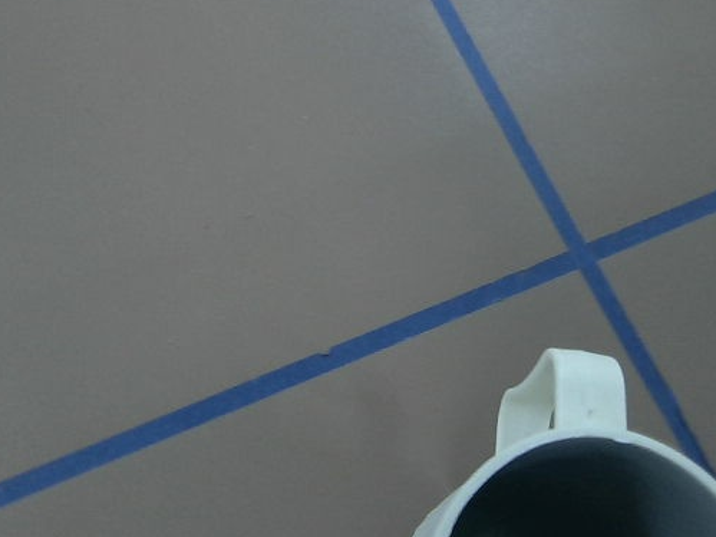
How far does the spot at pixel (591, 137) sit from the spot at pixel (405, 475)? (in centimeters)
19.6 centimetres
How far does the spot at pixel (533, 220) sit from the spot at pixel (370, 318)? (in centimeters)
9.5 centimetres
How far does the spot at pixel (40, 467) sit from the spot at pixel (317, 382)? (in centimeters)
12.2 centimetres
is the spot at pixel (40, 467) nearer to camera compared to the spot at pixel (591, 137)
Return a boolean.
true
